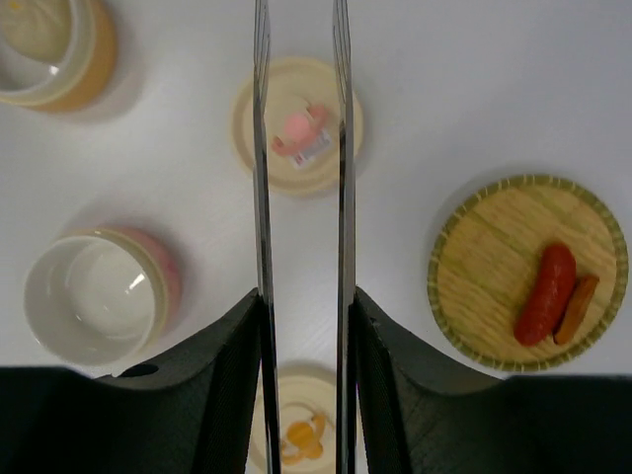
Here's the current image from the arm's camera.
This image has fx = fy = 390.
depth of the sausage seen at 543,311
(in cm)
Answer: 32.9 cm
Question for the scene: gripper goes 7 cm ahead in its facing direction — is the woven plate seen at 484,266 still beyond it?
Answer: yes
Which way should I jog the tool to line it up with the woven plate seen at 484,266, left or right?
Answer: right
Could you tell me how far to the left or right the sausage seen at 543,311 is from the fingers, in cm?
Answer: 20.0 cm right
